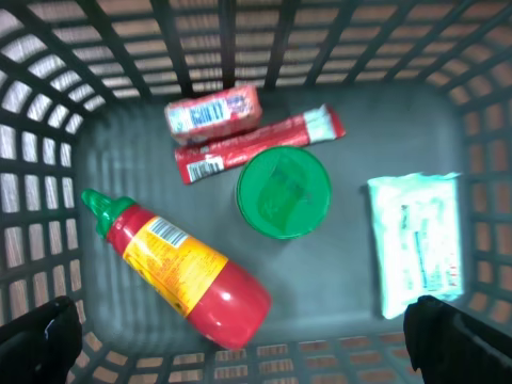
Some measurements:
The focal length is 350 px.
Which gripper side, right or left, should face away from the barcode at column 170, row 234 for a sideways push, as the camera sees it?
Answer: right
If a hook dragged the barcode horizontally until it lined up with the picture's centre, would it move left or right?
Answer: right
